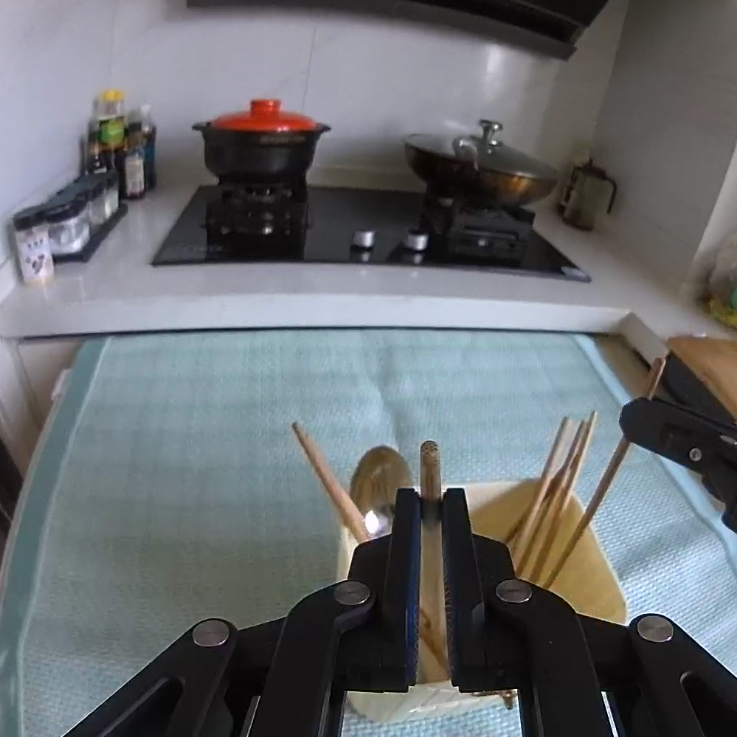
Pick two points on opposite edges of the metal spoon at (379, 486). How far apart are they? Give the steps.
Physical size: about 4.3 cm
Endpoints: (364, 518), (396, 450)
Apparent size = sqrt((396 - 364)^2 + (518 - 450)^2) = 75 px
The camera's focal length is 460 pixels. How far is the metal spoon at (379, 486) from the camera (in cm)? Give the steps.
Depth = focal length * physical size / apparent size = 460 * 4.3 / 75 = 26.4 cm
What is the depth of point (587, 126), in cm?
106.2
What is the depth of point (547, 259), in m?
0.83
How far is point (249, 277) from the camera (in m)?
0.58
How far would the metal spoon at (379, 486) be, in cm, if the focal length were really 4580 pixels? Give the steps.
Depth = focal length * physical size / apparent size = 4580 * 4.3 / 75 = 262.6 cm
